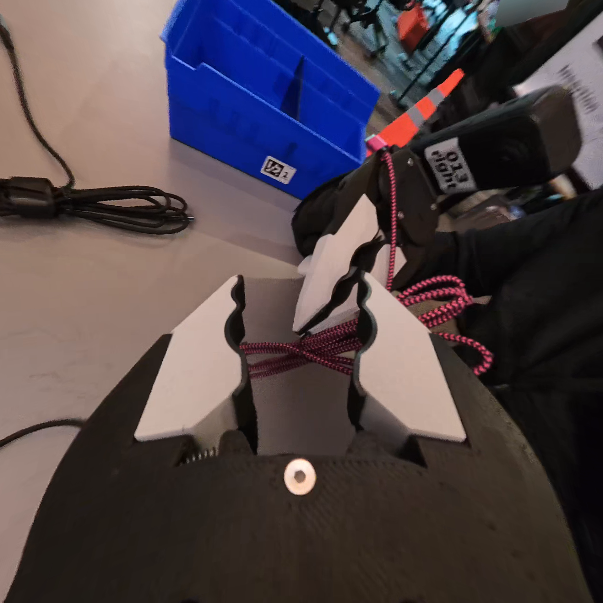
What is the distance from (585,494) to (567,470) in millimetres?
20

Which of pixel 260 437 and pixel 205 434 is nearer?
pixel 205 434

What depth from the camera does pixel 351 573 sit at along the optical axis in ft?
0.13

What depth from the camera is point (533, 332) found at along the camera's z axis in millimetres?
311

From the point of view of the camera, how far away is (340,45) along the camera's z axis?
2439mm

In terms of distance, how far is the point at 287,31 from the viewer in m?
0.36

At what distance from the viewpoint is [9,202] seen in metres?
0.19

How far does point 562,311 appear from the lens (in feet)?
0.98

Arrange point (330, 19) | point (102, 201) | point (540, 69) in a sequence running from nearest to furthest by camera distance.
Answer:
point (102, 201), point (540, 69), point (330, 19)

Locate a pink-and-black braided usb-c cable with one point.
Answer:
(303, 349)

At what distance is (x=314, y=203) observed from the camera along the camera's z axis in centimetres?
21.4

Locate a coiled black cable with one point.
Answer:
[98,205]

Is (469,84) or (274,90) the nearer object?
(274,90)

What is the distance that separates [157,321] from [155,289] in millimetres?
32

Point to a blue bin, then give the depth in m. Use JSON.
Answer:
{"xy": [261, 107], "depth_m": 0.263}

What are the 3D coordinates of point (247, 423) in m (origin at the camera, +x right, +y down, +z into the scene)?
(-0.052, 0.117, 0.243)

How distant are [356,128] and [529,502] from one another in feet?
1.79

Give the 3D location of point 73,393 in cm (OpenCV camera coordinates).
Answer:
(-17.3, 7.0, 19.2)

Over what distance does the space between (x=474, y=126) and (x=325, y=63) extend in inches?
14.13

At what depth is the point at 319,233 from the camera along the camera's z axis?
0.20 meters
